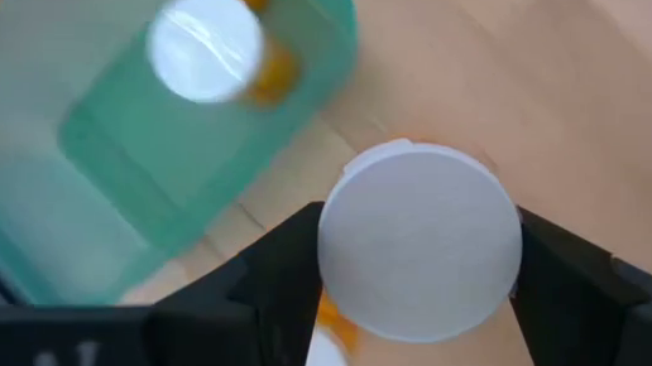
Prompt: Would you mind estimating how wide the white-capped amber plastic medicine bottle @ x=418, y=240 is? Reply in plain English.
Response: Around 4.4 cm across.

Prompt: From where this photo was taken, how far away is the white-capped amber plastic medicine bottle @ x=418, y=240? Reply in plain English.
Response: Its depth is about 8.6 cm.

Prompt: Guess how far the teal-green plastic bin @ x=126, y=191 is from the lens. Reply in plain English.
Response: Looks like 23.8 cm.

